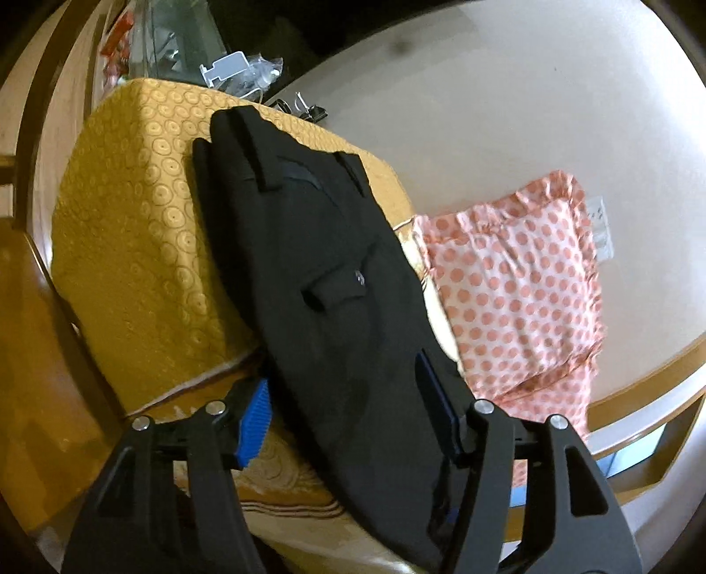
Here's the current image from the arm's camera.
**Estimate depth: pixel x=198, y=223. Round it.**
0.10 m

**How far is pixel x=403, y=295 from me, looking through this camera? Round it.**
0.23 m

**Could you work out the distance between pixel x=495, y=391 and pixel x=186, y=183? Round it.**
0.69 m

**Please report the distance between the lens and pixel x=245, y=361. Round it.**
0.10 m

**Farther one, pixel x=495, y=391 or pixel x=156, y=168?**
pixel x=495, y=391

**How far off is pixel x=186, y=183 from whoever took this picture? Round it.**
0.10 m

**i need the depth for pixel x=372, y=446
Round it.**
0.12 m

**Measure the straight-line distance from pixel x=198, y=223 to pixel x=156, y=168. Round it.**
0.03 m

